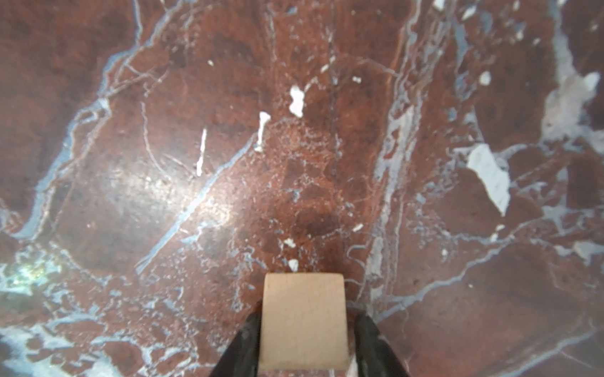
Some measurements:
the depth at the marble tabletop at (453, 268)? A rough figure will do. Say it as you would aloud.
Four inches
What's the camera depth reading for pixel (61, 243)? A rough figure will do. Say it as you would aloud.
Three inches
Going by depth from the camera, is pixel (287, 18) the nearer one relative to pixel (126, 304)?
Yes
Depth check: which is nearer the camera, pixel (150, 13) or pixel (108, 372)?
Pixel (150, 13)
